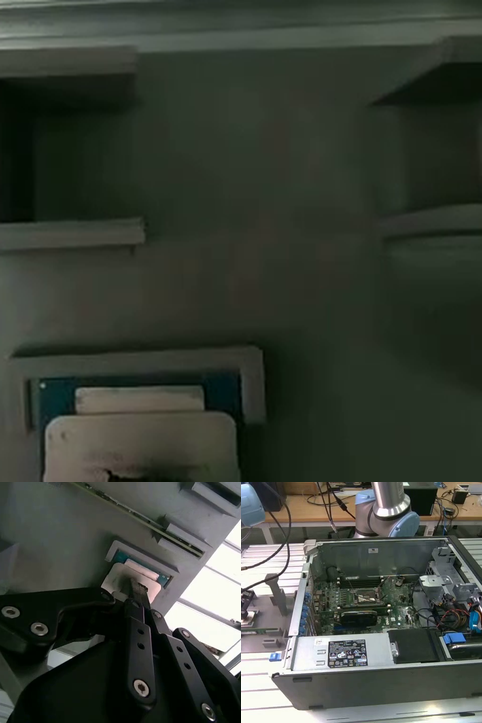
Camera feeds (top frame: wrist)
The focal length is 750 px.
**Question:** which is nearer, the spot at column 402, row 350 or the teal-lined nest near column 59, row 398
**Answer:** Going with the teal-lined nest near column 59, row 398.

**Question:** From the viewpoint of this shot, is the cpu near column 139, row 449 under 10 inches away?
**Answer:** yes

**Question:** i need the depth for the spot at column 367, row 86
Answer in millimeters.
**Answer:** Around 191 millimeters.

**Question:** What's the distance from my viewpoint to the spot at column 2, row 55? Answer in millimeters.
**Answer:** Somewhere near 138 millimeters.

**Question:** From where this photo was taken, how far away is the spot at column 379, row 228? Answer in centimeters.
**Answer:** It's roughly 19.1 centimeters from the lens.

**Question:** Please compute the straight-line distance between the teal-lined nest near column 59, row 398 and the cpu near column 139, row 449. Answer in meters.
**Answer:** approx 0.021 meters

